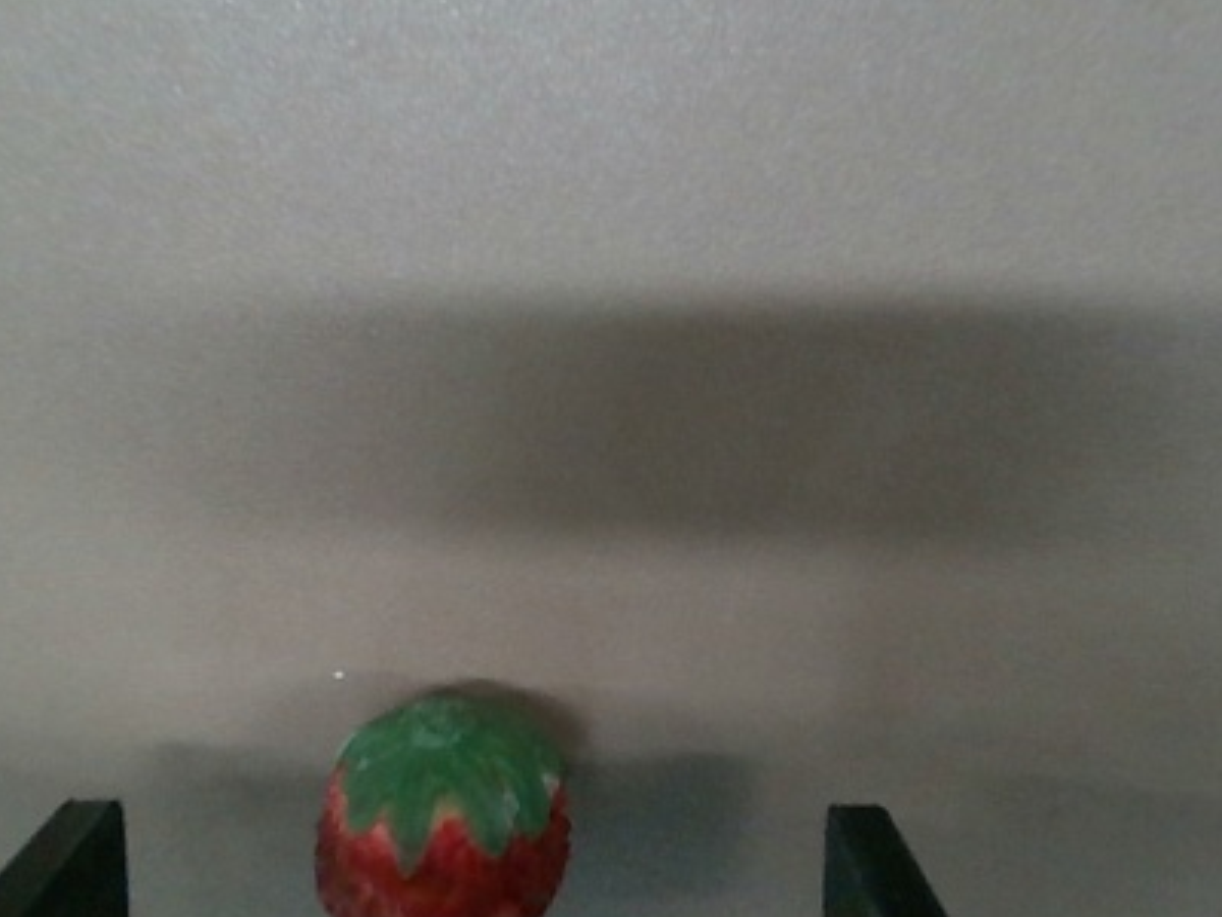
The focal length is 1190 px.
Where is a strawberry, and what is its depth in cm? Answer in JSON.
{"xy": [444, 823], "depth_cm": 14.1}
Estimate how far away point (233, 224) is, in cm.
15.2
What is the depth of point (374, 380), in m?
0.154
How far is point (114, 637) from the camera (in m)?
0.164
